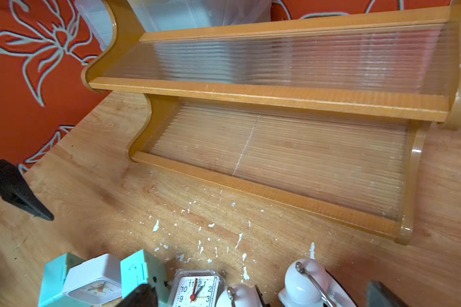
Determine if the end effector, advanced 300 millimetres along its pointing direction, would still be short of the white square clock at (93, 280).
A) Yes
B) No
B
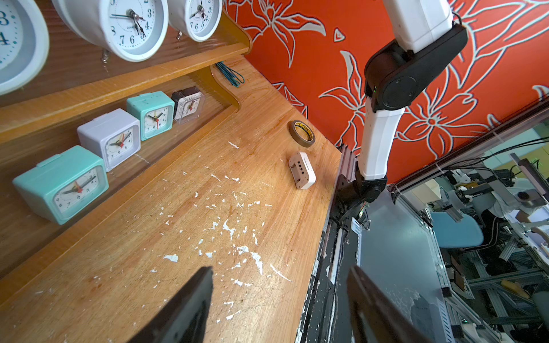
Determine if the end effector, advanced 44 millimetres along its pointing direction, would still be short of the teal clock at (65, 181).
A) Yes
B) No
A
